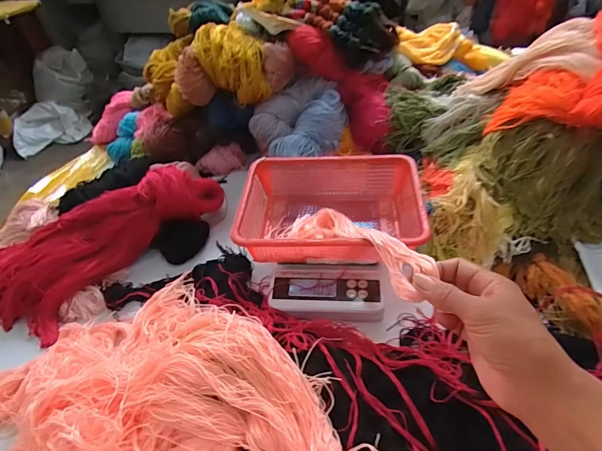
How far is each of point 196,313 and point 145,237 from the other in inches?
7.58

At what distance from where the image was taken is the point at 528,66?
592 mm

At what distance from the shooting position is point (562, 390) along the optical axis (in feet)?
0.840

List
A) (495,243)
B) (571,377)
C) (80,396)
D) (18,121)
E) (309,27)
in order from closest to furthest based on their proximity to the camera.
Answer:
(571,377)
(80,396)
(495,243)
(309,27)
(18,121)

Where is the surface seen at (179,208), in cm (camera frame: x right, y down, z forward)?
(-19.0, -2.7, 60.2)

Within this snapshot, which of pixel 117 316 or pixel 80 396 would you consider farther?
pixel 117 316

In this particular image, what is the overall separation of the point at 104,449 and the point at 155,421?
46 mm

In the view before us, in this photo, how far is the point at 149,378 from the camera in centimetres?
40.2

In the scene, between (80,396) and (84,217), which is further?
(84,217)

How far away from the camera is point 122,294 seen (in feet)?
1.862

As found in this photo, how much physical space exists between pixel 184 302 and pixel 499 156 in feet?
1.591

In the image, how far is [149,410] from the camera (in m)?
0.385

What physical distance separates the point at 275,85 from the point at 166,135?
0.241m

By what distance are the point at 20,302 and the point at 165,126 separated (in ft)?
1.280

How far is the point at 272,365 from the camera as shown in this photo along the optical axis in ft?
1.306

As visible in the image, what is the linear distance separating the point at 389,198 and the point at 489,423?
1.124 feet

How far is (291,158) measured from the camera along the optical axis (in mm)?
627

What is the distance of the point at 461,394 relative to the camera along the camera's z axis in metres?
0.389

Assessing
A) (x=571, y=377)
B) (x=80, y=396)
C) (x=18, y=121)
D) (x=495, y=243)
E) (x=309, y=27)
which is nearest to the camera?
(x=571, y=377)

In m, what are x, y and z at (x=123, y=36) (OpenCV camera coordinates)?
(-1.116, -1.187, 2.422)

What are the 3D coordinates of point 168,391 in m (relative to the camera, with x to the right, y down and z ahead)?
(-0.132, 0.167, 0.386)

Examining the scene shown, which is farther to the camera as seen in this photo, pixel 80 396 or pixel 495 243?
pixel 495 243

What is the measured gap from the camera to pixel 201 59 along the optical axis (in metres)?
0.678
